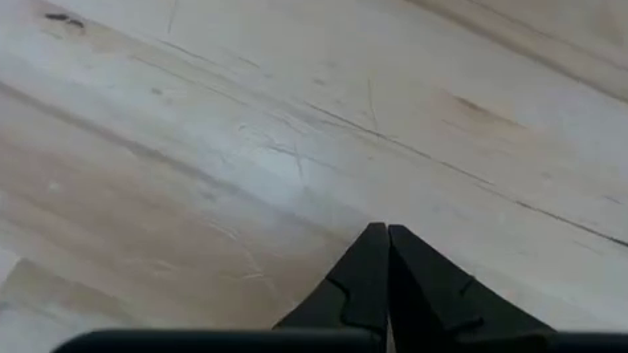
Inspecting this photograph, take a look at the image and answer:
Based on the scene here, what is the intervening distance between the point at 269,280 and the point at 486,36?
89mm

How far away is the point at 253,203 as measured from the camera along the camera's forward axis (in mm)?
99

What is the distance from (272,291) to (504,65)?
86 millimetres

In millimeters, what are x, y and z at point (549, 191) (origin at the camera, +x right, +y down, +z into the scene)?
(60, 4, 106)

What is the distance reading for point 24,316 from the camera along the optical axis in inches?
3.63

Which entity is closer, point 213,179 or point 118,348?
point 118,348

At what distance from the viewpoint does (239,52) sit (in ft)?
0.37

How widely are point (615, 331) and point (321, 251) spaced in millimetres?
75

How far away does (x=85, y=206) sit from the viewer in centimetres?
9.7

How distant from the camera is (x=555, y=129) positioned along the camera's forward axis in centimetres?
11.2

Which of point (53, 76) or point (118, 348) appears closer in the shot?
point (118, 348)

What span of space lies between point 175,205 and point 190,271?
1.5 centimetres

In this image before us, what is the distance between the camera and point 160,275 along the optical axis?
0.09 meters

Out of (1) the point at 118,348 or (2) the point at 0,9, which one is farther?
(2) the point at 0,9

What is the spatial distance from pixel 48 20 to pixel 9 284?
64 millimetres

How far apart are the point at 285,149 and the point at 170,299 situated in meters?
0.04

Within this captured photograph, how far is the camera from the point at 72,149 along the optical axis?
10.0cm

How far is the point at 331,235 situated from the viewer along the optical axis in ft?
0.32

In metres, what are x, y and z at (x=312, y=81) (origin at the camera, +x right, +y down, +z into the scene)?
(0.000, -0.024, 0.111)

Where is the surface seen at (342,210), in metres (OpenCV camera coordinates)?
(0.007, 0.008, 0.100)

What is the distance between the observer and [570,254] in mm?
101
